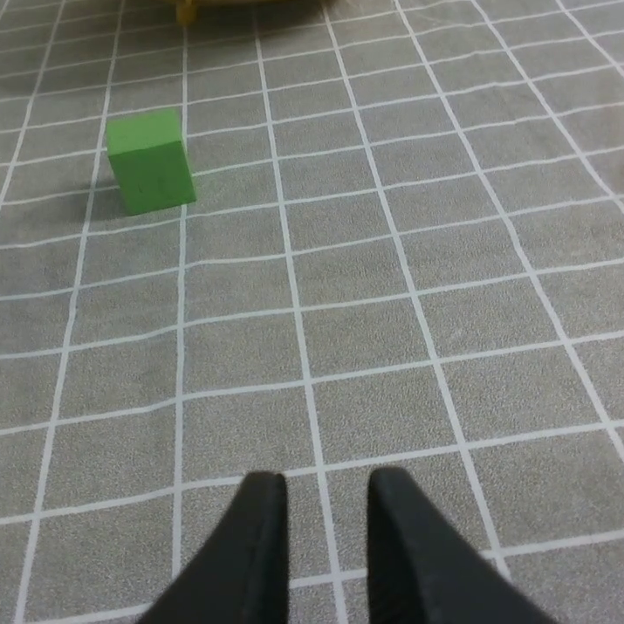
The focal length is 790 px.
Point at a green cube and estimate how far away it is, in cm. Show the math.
Location: (151, 161)
Opposite edges: (140, 113), (158, 209)
Span in pixels = √((158 - 140)² + (209 - 113)²) = 98 px
Actual span ≈ 4.8 cm
Distance = focal length · actual span / span in pixels = 790 · 4.8 / 98 = 38.7 cm
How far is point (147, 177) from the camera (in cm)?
37.8
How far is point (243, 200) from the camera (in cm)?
38.6
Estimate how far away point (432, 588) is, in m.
0.08
